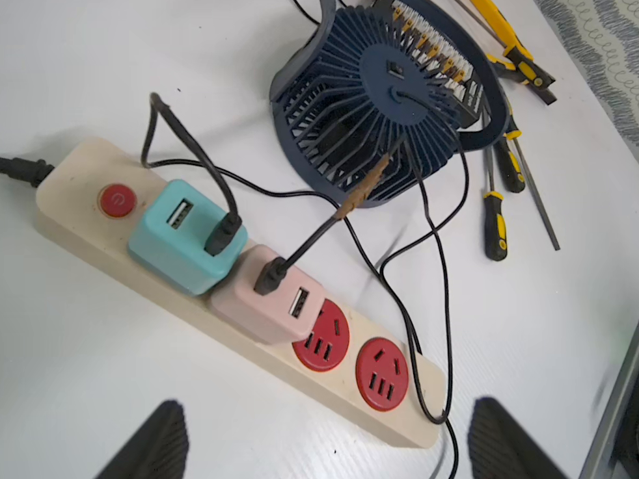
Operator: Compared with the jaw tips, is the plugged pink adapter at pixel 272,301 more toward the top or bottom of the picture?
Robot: Top.
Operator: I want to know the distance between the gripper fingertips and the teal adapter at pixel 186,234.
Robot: 4.1 inches.
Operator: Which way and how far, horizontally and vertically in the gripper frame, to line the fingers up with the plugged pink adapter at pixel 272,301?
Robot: Left: 1.0 inches / down: 1.6 inches.
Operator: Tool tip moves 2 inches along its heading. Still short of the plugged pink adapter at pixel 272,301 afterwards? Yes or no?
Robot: Yes.
